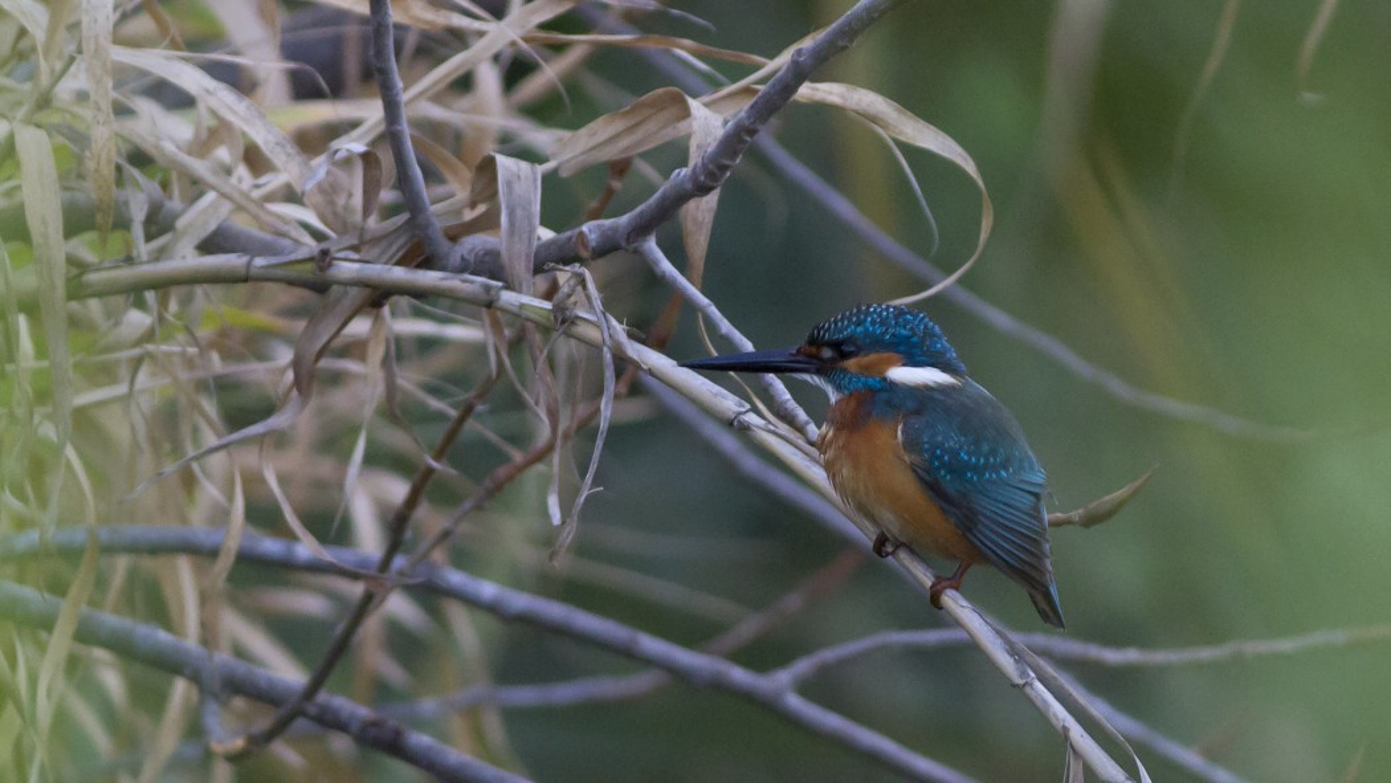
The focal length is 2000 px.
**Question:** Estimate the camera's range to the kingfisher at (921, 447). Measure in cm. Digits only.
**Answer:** 55.8

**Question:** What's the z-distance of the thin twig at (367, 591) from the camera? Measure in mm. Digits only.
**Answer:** 517

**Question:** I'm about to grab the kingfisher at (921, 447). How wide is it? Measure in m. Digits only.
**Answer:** 0.049

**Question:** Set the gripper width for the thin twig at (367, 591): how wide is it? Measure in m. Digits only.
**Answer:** 0.006

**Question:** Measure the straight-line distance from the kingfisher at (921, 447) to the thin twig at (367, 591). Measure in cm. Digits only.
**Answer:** 15.7

